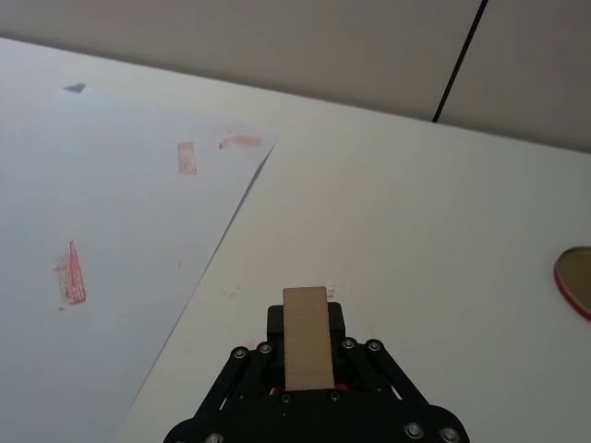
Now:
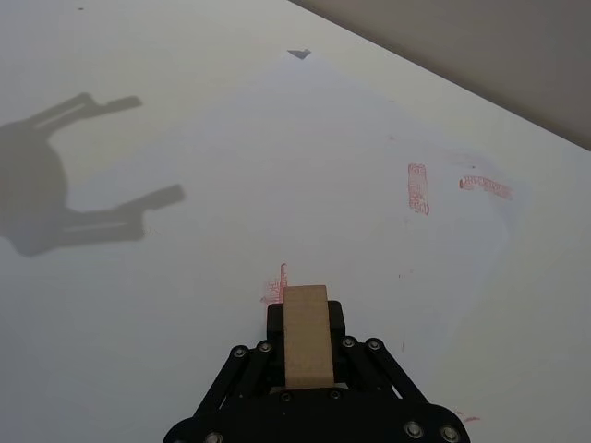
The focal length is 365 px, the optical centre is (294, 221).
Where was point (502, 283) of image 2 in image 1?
[257, 202]
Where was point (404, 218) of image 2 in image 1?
[175, 181]
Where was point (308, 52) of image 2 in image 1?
[83, 85]
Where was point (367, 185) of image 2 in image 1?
[143, 168]
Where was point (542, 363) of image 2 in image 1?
[290, 243]
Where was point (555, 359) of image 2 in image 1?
[299, 238]
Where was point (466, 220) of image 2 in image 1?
[226, 169]
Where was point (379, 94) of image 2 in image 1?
[149, 101]
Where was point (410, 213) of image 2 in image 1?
[180, 177]
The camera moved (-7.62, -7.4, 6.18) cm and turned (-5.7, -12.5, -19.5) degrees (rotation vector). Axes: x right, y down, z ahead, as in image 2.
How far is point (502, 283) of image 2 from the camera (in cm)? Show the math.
In image 1: (257, 202)
Lens distortion: small
Without the rotation = (257, 202) rotated by (5.7, 12.5, 19.5) degrees = (350, 168)
Shift in x = 350 - 502 = -152 px
Pixels from centre = 350 - 294 = 56 px
Depth = (focal length * move right - pixels from centre * move ahead) / shift = (365 * (-7.62) - 56 * 6.18) / (-152) = (-2781.3 - 346.08) / (-152) = -3127.38 / (-152) = 20.6 cm
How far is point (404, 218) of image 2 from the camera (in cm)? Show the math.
In image 1: (175, 181)
Lens distortion: small
Without the rotation = (175, 181) rotated by (5.7, 12.5, 19.5) degrees = (281, 123)
Shift in x = 281 - 404 = -123 px
Pixels from centre = 281 - 294 = -13 px
Depth = (focal length * move right - pixels from centre * move ahead) / shift = (365 * (-7.62) - (-13) * 6.18) / (-123) = (-2781.3 - (-80.34)) / (-123) = -2700.96 / (-123) = 22.0 cm
